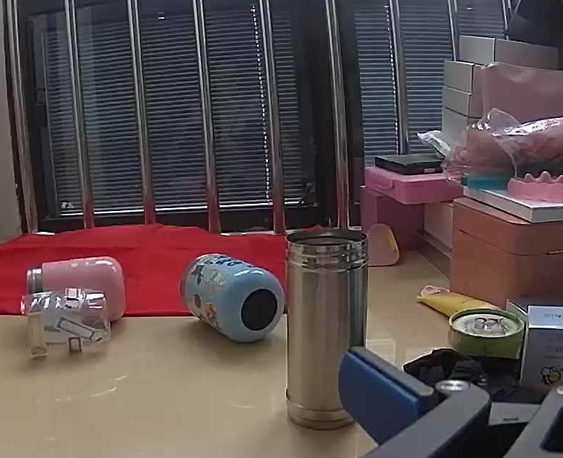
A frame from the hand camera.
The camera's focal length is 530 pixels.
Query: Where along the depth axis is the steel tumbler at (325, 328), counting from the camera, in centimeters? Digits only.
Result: 39.3
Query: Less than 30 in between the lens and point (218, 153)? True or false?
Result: false
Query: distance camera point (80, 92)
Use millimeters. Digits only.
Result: 1003
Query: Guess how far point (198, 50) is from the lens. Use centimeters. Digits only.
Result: 99.4
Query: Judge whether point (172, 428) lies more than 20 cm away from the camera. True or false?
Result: true
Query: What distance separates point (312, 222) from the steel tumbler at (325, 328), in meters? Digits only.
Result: 0.766
